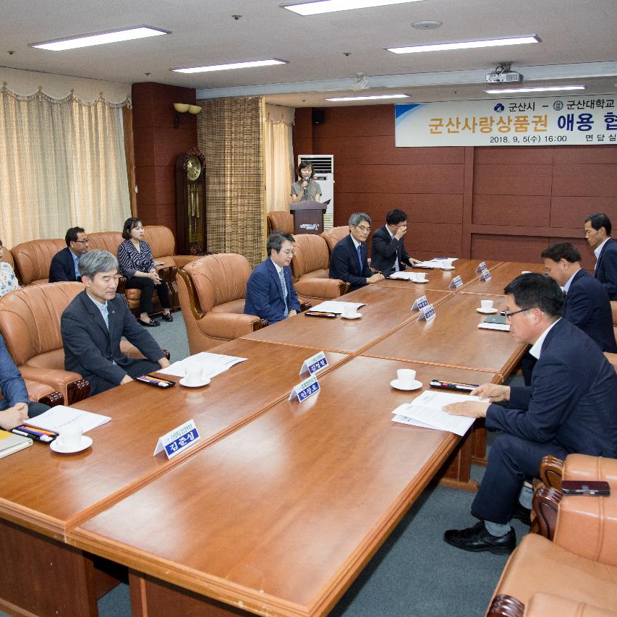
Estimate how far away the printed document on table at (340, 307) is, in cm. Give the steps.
Opposite edges: (309, 309), (365, 304)
Real size ≈ 37.0 cm
Size in the image = √((365 - 309)² + (309 - 304)²) = 56 px
Focal length ≈ 650 px
Depth = focal length × real size / size in the image = 650 × 37.0 / 56 = 429.5 cm
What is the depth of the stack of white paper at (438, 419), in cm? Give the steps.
Opposite edges: (396, 407), (473, 424)
Real size ≈ 28.8 cm
Size in the image = √((473 - 396)² + (424 - 407)²) = 79 px
Depth = focal length × real size / size in the image = 650 × 28.8 / 79 = 237.0 cm
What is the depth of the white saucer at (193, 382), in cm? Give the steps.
Opposite edges: (178, 382), (210, 382)
Real size ≈ 13.5 cm
Size in the image = 210 - 178 = 32 px
Depth = focal length × real size / size in the image = 650 × 13.5 / 32 = 274.2 cm
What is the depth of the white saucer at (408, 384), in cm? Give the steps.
Opposite edges: (389, 384), (422, 386)
Real size ≈ 13.7 cm
Size in the image = √((422 - 389)² + (386 - 384)²) = 33 px
Depth = focal length × real size / size in the image = 650 × 13.7 / 33 = 269.8 cm
